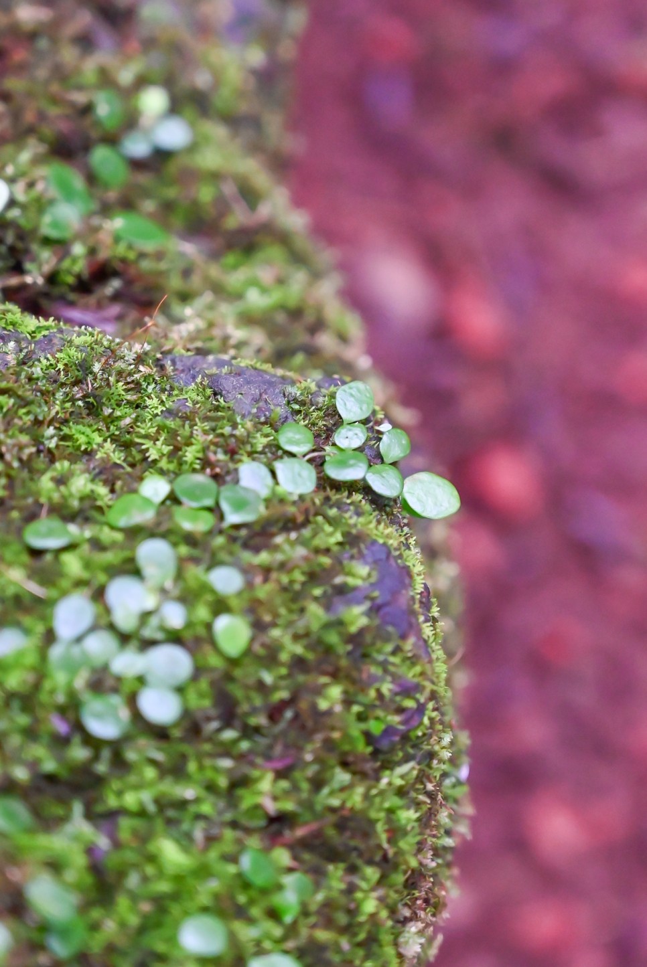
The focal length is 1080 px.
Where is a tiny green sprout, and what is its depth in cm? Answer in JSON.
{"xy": [429, 496], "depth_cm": 20.2}
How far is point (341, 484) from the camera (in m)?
0.20
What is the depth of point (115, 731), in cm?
17.2
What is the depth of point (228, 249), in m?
0.27
